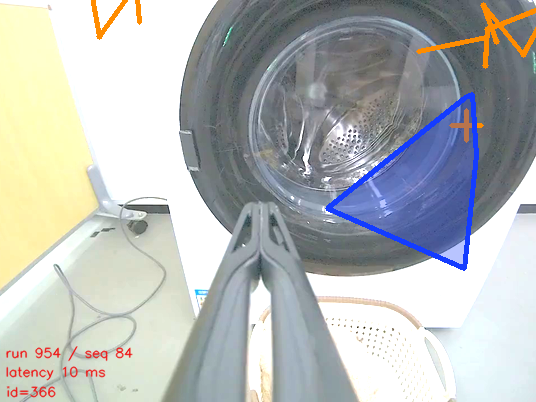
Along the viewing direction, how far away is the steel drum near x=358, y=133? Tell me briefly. 45.1 cm, roughly.
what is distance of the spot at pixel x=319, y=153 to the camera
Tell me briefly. The spot at pixel x=319, y=153 sits about 47.4 cm away.
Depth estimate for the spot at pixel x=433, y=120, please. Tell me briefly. Roughly 41.0 cm from the viewpoint.
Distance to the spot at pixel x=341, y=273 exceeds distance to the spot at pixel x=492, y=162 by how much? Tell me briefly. 12.3 cm farther.
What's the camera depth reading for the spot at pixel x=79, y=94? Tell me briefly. Estimated at 91.5 cm.
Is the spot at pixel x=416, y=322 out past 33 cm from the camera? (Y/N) Y
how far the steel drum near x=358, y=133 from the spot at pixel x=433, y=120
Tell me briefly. Roughly 11.2 cm.
